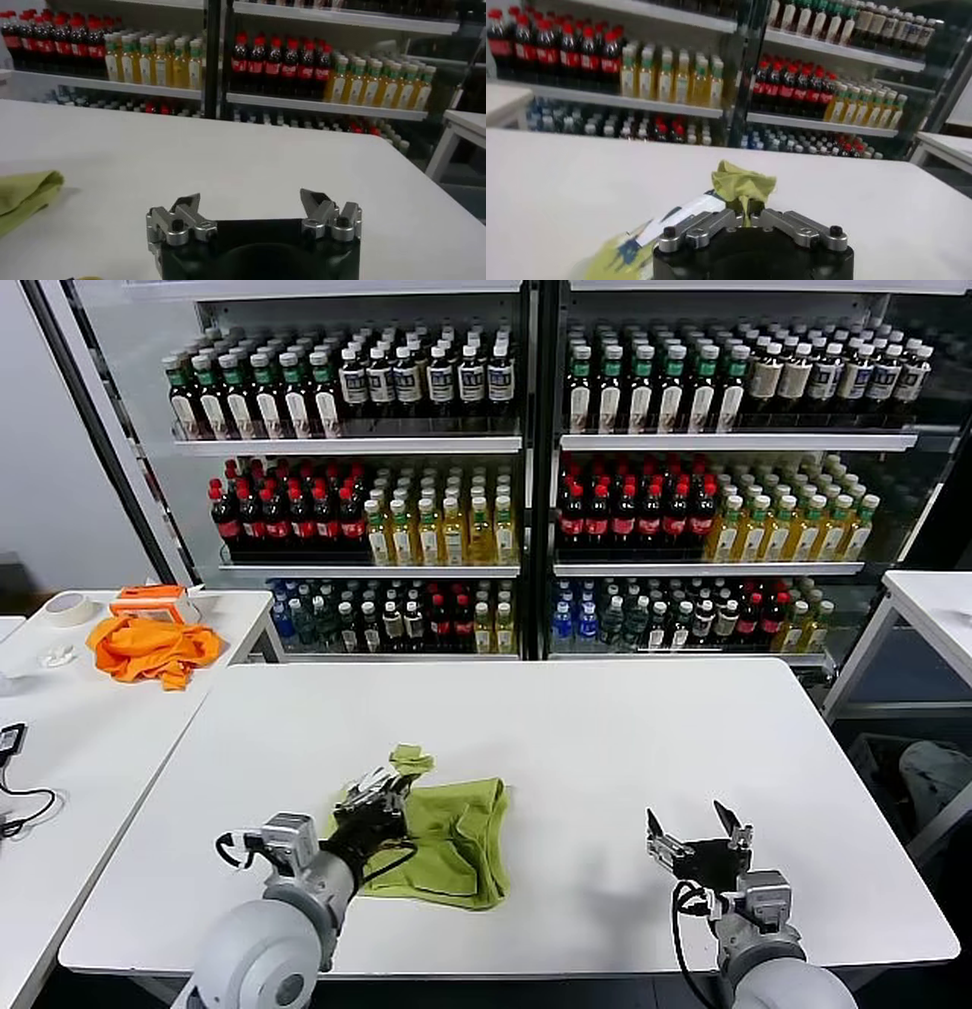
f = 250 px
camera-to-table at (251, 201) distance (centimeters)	37.1
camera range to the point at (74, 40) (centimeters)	105.2
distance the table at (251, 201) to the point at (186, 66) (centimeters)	86.6
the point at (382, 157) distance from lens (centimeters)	53.9
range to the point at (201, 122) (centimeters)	60.4
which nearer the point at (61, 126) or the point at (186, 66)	point at (61, 126)
